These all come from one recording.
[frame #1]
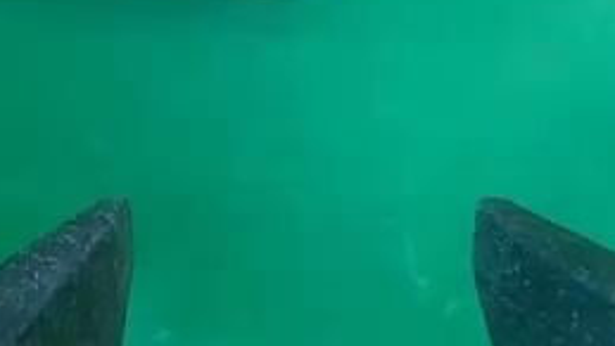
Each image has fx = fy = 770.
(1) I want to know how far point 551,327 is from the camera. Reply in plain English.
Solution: Point 551,327 sits about 89mm away.
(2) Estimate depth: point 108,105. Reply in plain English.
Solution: Maybe 162mm.
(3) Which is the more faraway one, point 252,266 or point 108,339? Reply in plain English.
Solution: The more distant is point 252,266.
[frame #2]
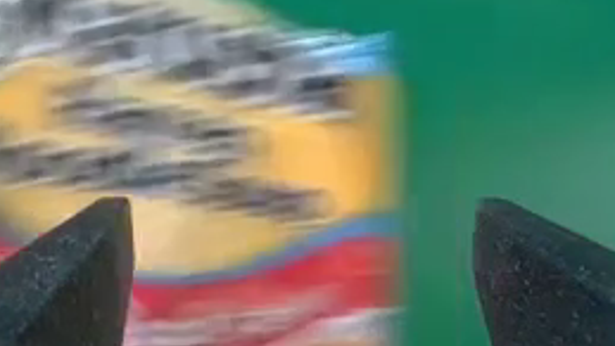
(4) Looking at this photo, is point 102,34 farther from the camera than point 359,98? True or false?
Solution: False.
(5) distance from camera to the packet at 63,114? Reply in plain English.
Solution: Its depth is about 149mm.
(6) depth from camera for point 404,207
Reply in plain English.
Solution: I'd say 203mm.
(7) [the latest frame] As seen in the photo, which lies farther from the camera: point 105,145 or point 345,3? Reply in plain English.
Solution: Probably point 345,3.
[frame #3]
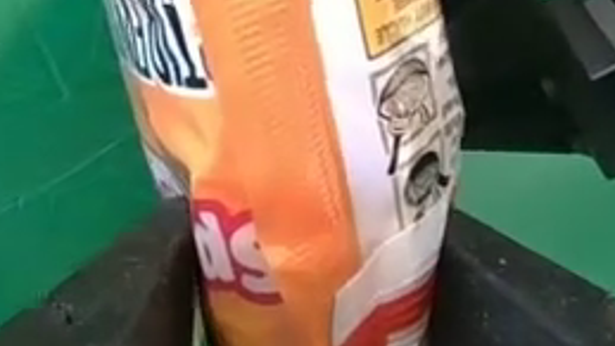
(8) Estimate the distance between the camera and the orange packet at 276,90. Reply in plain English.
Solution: It's roughly 82mm from the lens.
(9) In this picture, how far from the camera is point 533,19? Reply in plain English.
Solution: Close to 150mm.
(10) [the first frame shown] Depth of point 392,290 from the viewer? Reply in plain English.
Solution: It's 190mm away.
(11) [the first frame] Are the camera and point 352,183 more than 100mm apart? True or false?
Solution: True.
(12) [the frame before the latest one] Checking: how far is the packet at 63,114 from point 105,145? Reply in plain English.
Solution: It's about 11mm.
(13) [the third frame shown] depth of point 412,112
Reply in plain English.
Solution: I'd estimate 87mm.
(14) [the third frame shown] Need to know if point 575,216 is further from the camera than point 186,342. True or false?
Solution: True.
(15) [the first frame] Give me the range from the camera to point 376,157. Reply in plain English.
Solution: About 188mm.
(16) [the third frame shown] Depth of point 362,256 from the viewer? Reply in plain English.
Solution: Looks like 88mm.
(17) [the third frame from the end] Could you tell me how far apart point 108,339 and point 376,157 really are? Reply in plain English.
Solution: Around 105mm.
